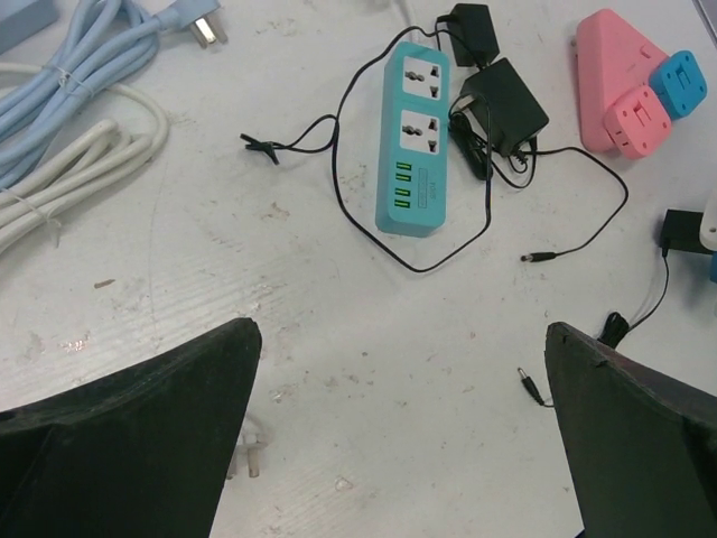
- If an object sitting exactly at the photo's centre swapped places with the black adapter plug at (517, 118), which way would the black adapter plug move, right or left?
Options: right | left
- left
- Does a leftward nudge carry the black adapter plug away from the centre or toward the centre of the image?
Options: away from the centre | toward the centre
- toward the centre
